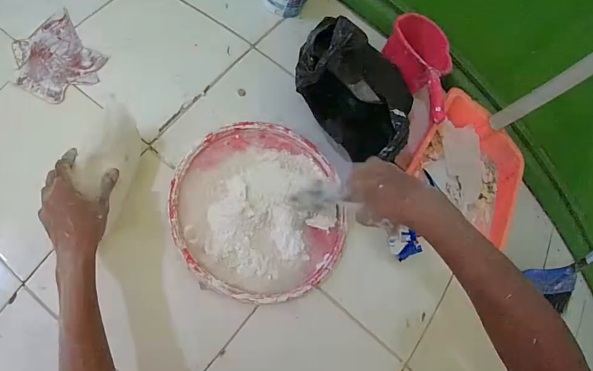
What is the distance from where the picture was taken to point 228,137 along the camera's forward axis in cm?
61.1

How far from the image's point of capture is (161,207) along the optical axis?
0.55m

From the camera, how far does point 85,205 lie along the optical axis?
38.5cm

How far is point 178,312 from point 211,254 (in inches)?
3.95

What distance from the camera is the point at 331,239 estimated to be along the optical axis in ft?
2.02

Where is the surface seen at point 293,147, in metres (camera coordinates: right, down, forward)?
(-0.004, -0.065, 0.651)

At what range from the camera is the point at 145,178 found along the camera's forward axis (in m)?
0.55

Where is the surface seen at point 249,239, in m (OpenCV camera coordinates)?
(-0.071, 0.083, 0.567)

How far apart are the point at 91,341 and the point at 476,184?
784mm

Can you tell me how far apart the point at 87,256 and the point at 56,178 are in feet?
0.37

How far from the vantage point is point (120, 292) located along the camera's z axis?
49.1 centimetres

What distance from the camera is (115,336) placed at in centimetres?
47.2

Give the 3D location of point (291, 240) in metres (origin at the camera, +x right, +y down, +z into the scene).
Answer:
(-0.008, 0.086, 0.588)

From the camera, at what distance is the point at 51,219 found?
375mm

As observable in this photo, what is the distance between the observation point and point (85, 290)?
0.34 meters
